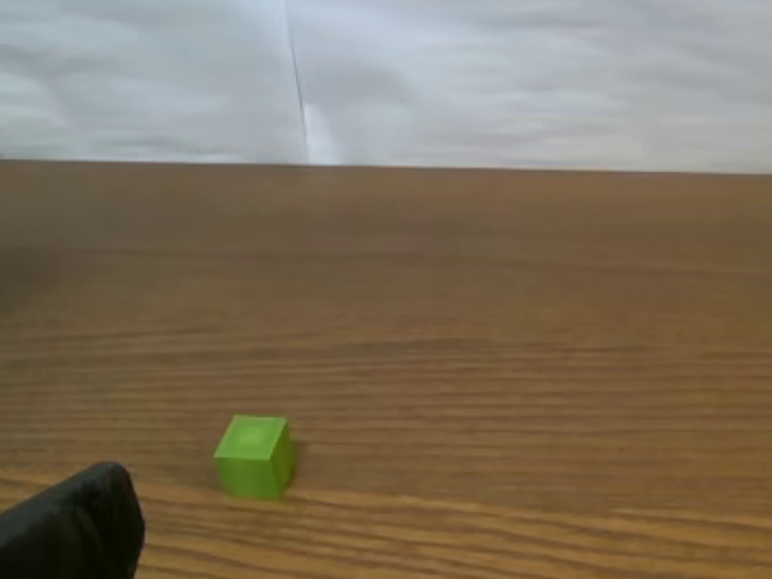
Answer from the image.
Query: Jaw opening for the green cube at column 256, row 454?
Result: About 3.6 cm, judging by the image.
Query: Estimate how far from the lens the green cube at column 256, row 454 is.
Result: 30.6 cm or so.
